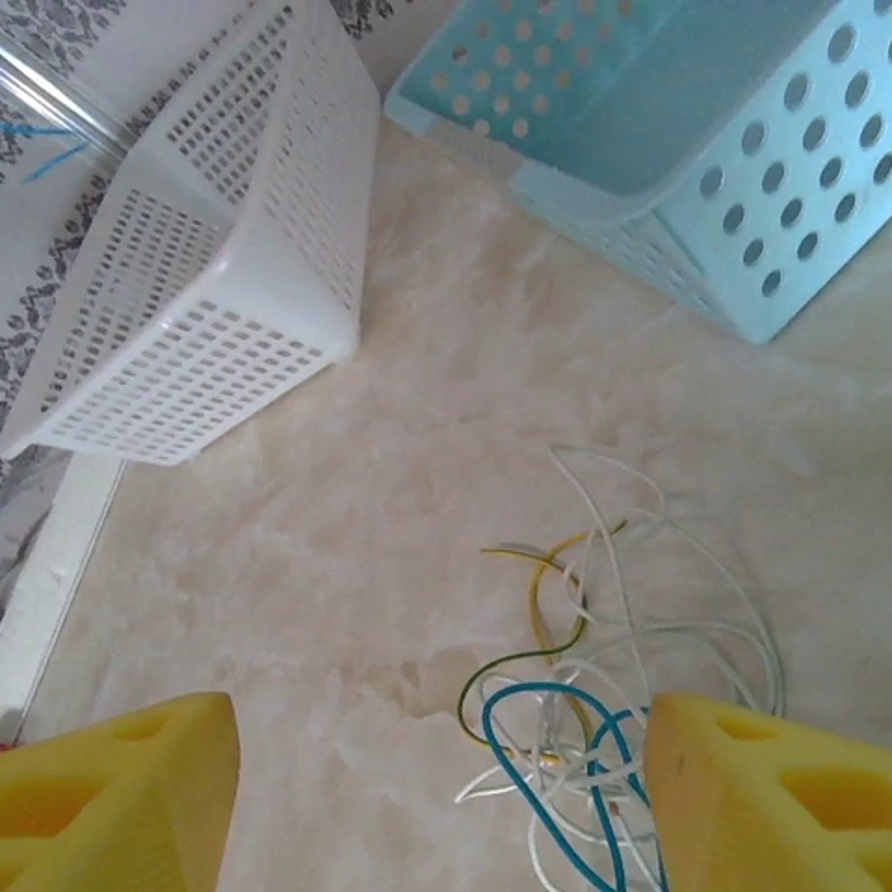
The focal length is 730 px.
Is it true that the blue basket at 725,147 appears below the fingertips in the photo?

no

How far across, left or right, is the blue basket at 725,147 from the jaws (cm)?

7.2 centimeters to the right

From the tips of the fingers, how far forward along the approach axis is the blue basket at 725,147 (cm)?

12.9 centimeters

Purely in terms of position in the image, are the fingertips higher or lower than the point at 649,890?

higher

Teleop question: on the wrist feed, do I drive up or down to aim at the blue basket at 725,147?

up

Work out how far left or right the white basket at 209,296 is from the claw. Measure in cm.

10.6 centimeters to the left

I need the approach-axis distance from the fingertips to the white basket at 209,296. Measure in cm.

26.7 centimeters

